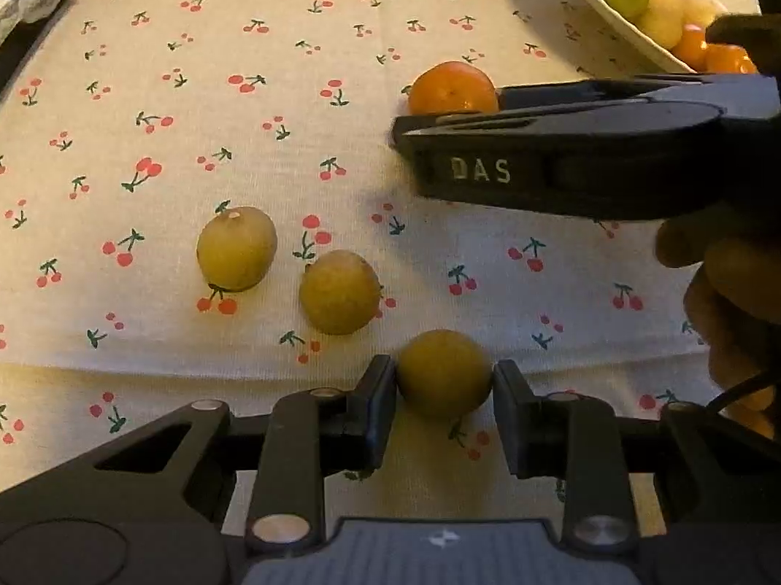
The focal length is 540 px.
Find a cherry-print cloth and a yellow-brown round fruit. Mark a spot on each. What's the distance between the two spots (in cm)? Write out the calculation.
Cherry-print cloth: pixel (241, 68), depth ≈ 23.1 cm
Yellow-brown round fruit: pixel (339, 295), depth ≈ 16.0 cm
Gap across the image ≈ 11.5 cm
Depth gap = 23.1 − 16.0 = 7.1 cm
Total distance = √(gap across the image² + depth gap²) = √(11.5² + 7.1²) = 13.5 cm
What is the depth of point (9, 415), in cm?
12.6
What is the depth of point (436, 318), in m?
0.182
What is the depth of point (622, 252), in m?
0.217
